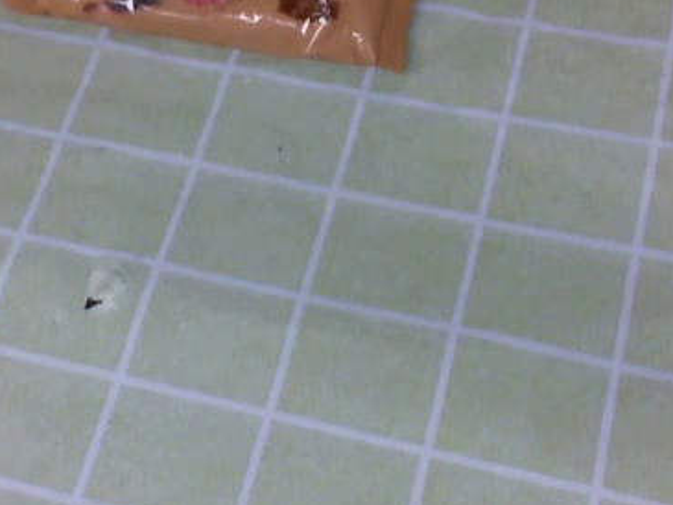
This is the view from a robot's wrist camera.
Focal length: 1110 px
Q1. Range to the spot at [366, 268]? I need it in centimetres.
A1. 35.3 centimetres

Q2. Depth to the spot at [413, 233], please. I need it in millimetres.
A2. 358 millimetres

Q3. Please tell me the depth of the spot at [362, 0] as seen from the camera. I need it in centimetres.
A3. 38.4 centimetres

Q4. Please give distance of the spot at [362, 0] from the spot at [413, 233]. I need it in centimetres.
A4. 8.4 centimetres

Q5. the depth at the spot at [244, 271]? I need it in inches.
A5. 13.9 inches

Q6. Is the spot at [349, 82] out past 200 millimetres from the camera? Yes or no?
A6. yes

